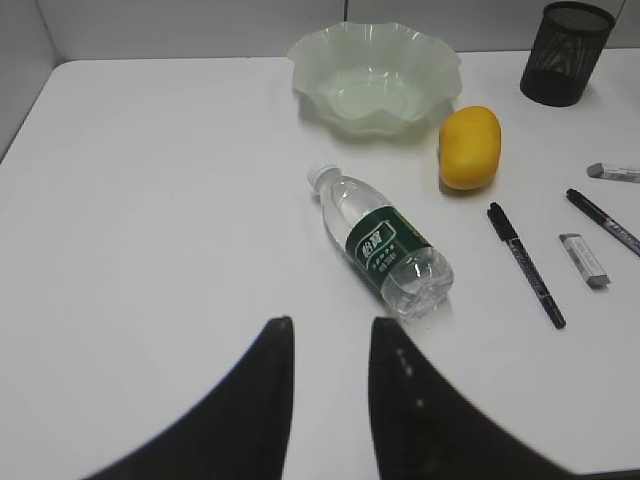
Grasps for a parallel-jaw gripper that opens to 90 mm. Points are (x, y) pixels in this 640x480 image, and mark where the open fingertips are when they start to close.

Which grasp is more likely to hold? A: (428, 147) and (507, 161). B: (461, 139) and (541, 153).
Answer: A

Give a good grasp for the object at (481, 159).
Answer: [[429, 150], [507, 158]]

